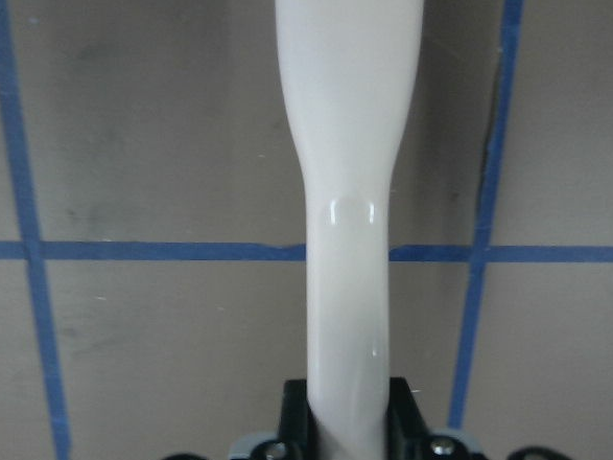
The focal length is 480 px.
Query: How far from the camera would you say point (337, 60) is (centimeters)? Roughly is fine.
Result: 12 cm.
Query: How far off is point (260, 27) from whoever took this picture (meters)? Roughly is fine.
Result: 0.22 m or so.
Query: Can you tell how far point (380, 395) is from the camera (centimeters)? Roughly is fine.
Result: Maybe 13 cm.
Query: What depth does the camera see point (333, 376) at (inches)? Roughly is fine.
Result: Close to 5 in.
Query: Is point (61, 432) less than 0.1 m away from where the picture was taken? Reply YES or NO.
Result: NO
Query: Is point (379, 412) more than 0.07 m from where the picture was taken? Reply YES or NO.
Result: YES
